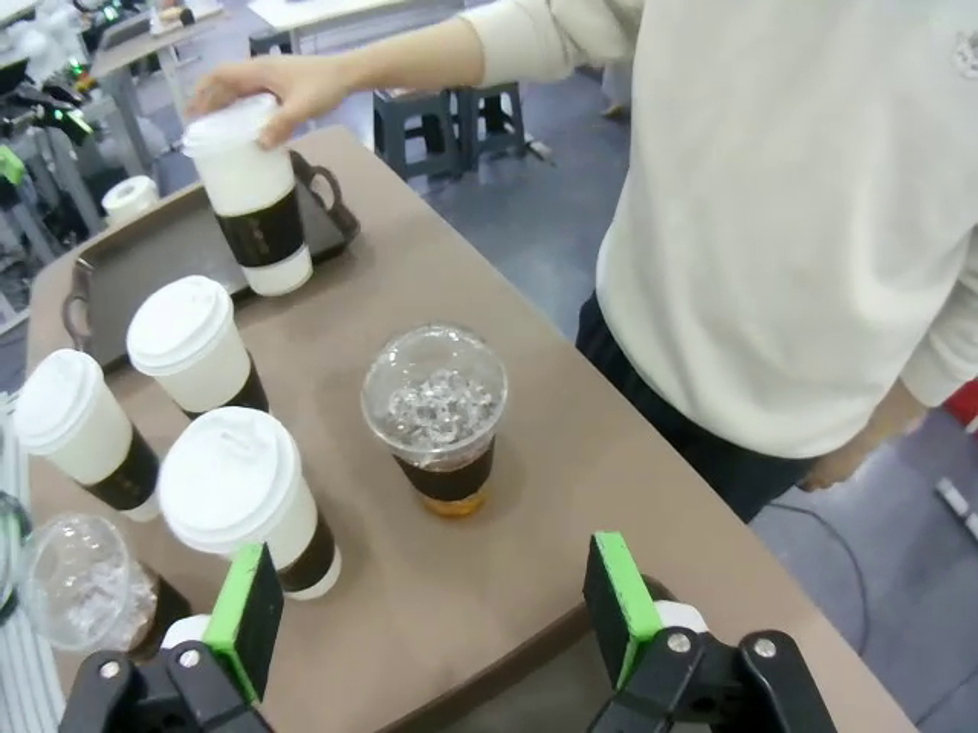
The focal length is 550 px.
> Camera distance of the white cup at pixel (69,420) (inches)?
Approximately 12.3 inches.
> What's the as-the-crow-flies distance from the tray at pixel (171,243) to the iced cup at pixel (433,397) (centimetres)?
Approximately 59.4 centimetres.
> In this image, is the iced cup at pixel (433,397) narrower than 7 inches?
Yes.
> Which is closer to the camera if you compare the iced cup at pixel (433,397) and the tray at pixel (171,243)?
The iced cup.
